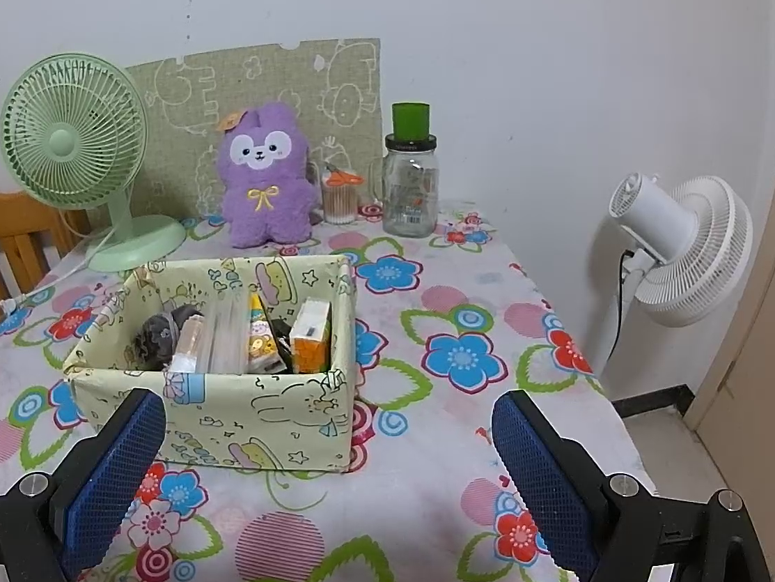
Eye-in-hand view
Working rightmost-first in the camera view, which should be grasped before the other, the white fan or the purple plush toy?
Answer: the white fan
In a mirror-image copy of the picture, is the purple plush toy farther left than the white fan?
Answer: no
